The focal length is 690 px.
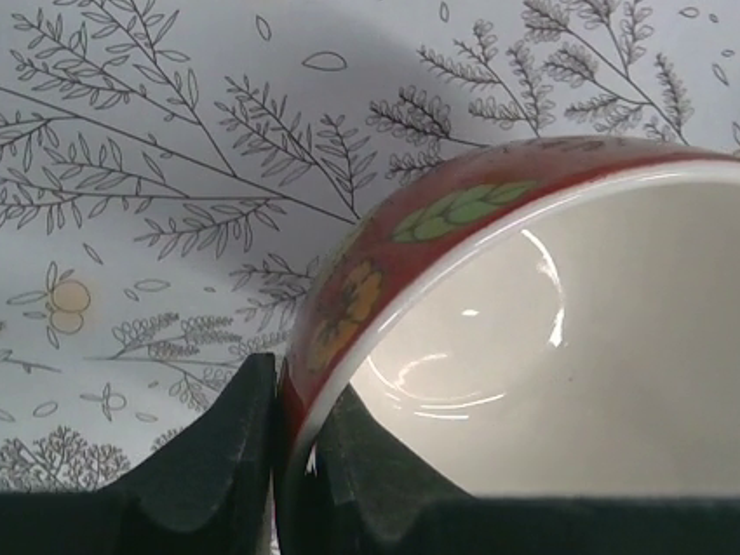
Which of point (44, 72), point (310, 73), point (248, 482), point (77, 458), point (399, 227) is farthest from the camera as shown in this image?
point (77, 458)

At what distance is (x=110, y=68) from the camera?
15.9 cm

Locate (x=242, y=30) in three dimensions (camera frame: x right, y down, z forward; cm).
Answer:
(-3.1, -6.1, 16.6)

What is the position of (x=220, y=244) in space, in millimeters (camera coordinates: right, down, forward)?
(-42, -9, 187)

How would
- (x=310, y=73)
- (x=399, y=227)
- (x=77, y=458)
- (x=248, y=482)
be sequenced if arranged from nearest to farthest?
(x=248, y=482) < (x=399, y=227) < (x=310, y=73) < (x=77, y=458)

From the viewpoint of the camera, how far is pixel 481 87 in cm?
19.3

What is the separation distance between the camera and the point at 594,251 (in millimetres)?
176

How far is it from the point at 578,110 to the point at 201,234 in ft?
0.377

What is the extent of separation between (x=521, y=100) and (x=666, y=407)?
0.091m

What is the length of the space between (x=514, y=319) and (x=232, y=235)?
0.266 ft

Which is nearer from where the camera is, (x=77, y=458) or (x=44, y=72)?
(x=44, y=72)

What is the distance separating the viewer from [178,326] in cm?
19.3

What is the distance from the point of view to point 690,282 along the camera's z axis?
15.9 centimetres

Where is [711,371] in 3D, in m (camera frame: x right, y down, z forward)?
(0.078, 0.022, 0.163)

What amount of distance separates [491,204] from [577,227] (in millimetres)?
78

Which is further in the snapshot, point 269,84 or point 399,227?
point 269,84

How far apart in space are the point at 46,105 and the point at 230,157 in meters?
0.047

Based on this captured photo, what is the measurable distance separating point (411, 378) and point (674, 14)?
12.7cm

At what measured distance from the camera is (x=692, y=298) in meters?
0.161

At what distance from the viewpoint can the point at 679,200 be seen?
0.473 ft

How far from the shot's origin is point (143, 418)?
0.202 metres

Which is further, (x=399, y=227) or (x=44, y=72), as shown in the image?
(x=44, y=72)

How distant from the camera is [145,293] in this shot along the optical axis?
18.6cm
